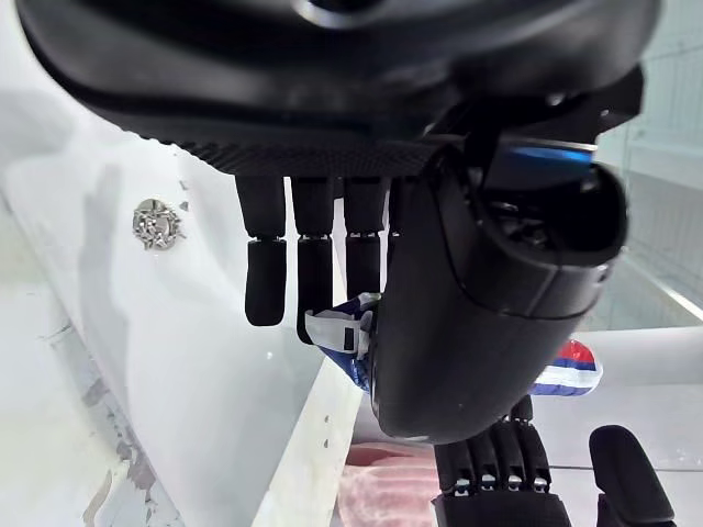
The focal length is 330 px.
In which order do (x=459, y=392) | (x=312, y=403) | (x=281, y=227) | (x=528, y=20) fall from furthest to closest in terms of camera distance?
(x=312, y=403) > (x=281, y=227) > (x=459, y=392) > (x=528, y=20)

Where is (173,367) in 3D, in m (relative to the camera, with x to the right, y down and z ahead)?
(-0.183, 0.086, 0.314)

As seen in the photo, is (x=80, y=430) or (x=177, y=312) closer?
(x=80, y=430)

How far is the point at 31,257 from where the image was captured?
0.185m

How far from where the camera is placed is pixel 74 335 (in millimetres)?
175

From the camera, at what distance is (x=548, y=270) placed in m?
0.044

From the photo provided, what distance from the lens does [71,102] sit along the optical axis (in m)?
0.253

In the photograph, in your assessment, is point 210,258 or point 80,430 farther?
point 210,258

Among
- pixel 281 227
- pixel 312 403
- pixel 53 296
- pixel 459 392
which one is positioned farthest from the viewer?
pixel 312 403

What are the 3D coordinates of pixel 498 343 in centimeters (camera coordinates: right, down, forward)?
(2.2, 1.1, 5.5)

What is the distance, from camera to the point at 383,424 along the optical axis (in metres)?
0.091

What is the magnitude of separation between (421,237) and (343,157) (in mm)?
33

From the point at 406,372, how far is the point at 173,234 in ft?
1.192

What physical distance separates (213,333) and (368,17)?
0.386 metres

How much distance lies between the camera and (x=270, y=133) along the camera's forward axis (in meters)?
0.056

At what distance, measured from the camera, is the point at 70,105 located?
25.2 cm

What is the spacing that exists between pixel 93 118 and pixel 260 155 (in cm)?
30.4

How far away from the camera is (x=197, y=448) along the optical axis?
29.1 cm

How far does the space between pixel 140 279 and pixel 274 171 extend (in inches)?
11.37

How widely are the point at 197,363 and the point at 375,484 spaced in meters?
0.467

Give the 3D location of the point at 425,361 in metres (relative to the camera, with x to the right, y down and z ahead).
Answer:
(0.011, 0.017, 0.064)

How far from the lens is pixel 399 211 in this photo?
10.9 cm

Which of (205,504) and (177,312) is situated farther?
(177,312)
